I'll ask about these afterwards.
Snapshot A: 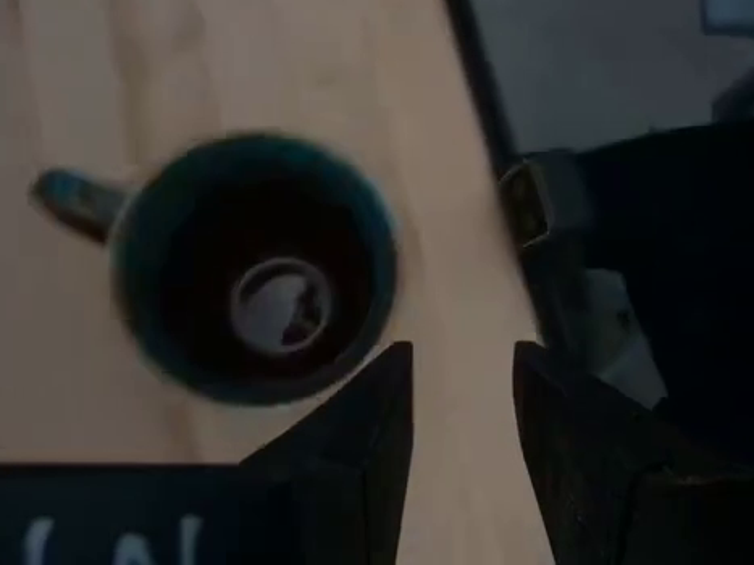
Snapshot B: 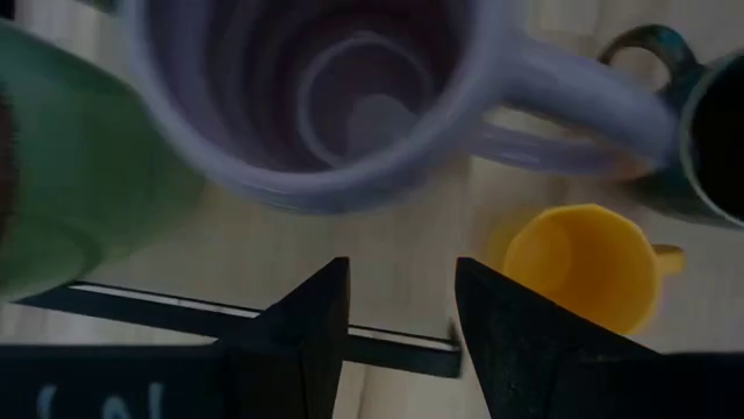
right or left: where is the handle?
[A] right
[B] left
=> A
